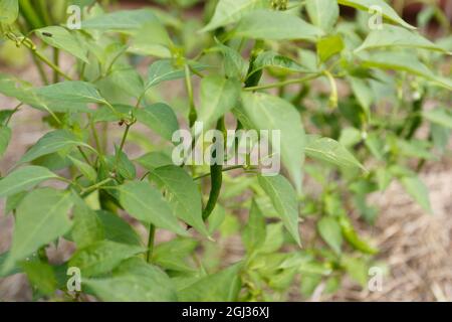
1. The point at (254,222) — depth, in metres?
0.862m
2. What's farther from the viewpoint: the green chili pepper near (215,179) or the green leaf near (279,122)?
the green chili pepper
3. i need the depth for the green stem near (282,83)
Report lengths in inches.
25.6in
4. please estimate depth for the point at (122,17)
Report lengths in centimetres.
63.7cm
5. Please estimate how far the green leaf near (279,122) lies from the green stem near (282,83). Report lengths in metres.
0.060m
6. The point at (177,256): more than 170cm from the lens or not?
no
